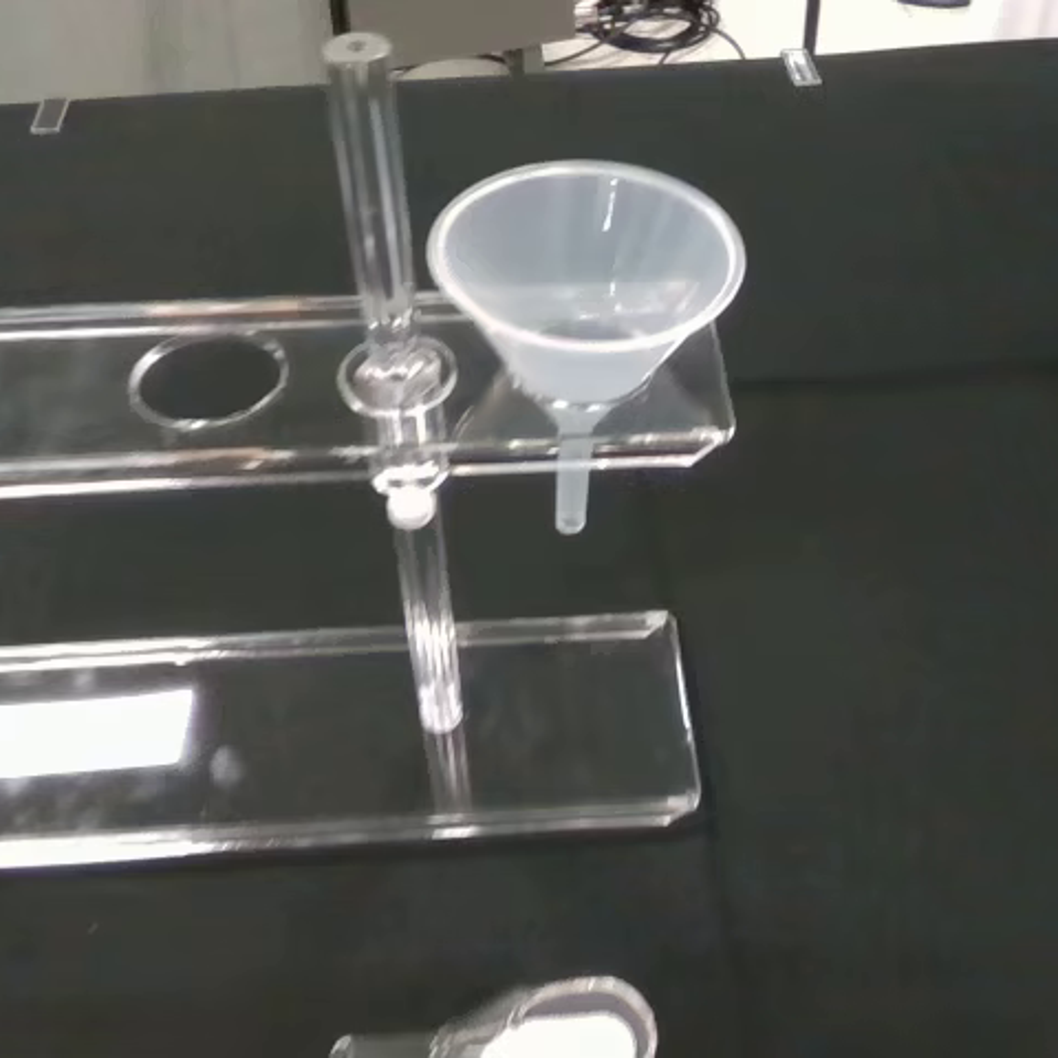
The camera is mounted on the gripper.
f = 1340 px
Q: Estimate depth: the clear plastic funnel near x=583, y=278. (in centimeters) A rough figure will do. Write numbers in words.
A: Forty-two centimetres.
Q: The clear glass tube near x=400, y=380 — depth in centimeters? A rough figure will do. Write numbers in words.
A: Forty centimetres.
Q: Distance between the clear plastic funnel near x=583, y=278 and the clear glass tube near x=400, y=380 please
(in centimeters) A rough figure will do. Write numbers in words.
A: Seven centimetres.
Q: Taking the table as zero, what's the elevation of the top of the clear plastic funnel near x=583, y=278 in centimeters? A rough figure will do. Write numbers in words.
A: Twenty-three centimetres.
